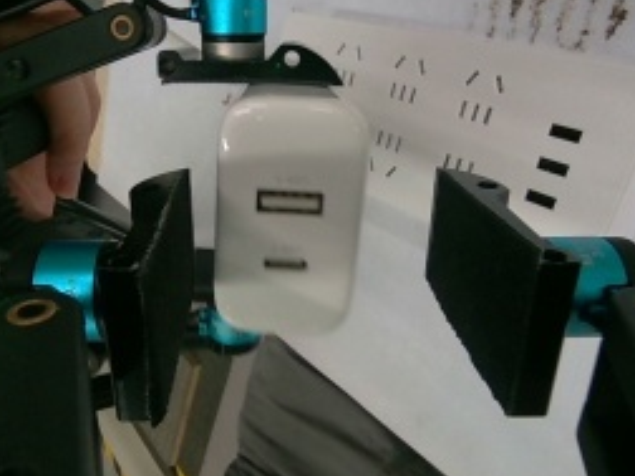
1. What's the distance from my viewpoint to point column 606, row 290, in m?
Approximately 0.089 metres.
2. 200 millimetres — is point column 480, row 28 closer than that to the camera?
no
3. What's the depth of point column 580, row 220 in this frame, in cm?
Close to 22.6 centimetres.
